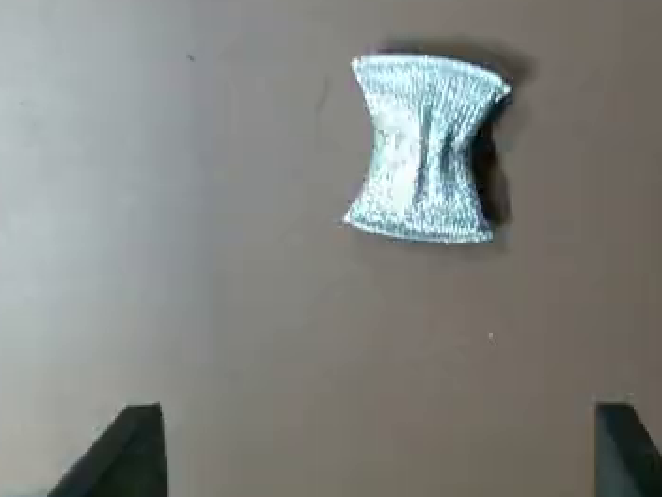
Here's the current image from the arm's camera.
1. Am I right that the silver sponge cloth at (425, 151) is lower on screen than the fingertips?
no
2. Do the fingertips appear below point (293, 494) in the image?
no
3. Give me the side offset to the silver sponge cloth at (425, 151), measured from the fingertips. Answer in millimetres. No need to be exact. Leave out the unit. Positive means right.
8
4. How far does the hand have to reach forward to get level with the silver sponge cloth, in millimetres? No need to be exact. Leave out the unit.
295
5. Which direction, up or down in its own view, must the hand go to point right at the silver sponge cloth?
up
